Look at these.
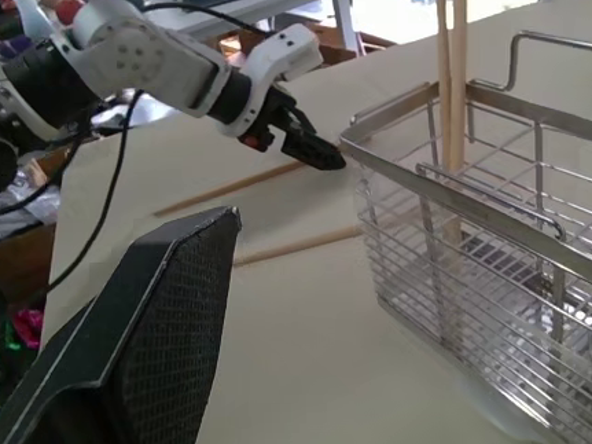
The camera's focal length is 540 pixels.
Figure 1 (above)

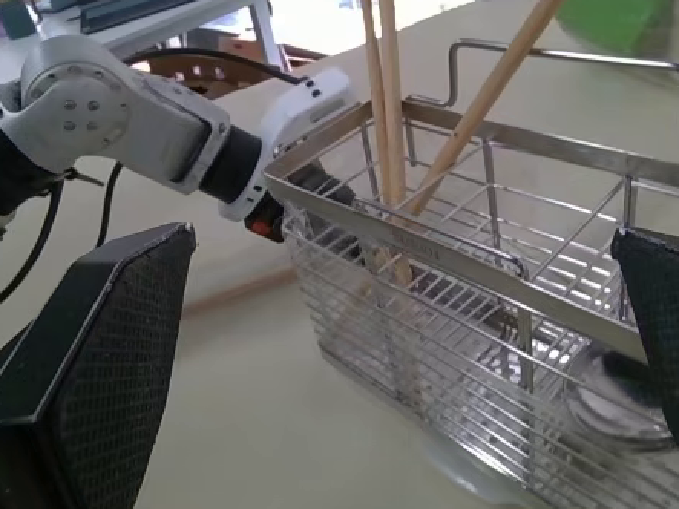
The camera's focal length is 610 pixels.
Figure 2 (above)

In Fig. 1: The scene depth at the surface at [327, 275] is 41 centimetres.
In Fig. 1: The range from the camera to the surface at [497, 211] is 21 centimetres.
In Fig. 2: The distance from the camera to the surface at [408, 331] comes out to 29 centimetres.
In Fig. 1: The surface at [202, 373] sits 8 centimetres from the camera.
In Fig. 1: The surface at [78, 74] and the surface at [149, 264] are 36 centimetres apart.
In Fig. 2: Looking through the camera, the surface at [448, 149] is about 26 centimetres away.
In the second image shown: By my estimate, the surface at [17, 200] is 32 centimetres from the camera.
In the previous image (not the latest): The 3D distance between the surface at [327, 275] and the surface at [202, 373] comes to 33 centimetres.
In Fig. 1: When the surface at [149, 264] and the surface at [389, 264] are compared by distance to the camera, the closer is the surface at [149, 264].
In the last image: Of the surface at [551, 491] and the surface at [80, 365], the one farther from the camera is the surface at [551, 491].
